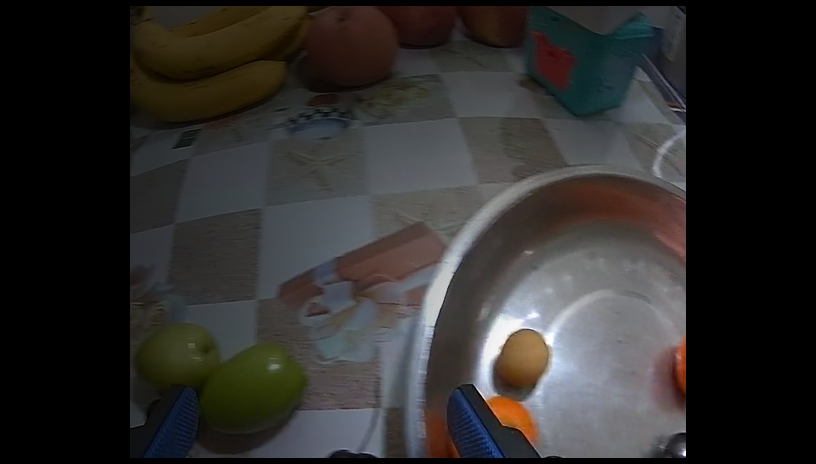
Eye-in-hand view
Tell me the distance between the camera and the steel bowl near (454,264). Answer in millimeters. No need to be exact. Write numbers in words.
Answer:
one hundred seventy-one millimetres
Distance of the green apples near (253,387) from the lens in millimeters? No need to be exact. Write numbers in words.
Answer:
one hundred forty-three millimetres
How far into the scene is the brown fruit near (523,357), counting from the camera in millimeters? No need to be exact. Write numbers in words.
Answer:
one hundred fifty-nine millimetres
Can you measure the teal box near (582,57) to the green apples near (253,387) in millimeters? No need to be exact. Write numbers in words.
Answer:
two hundred eighty-three millimetres
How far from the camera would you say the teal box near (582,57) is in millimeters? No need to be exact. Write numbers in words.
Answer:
two hundred thirty-one millimetres
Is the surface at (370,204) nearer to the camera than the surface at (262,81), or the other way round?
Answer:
the surface at (370,204)
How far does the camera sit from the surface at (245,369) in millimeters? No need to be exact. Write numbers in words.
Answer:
one hundred forty-six millimetres
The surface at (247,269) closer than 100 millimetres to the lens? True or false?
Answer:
false
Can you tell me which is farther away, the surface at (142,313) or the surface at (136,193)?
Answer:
the surface at (136,193)
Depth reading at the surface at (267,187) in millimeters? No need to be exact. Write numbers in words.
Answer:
two hundred forty millimetres
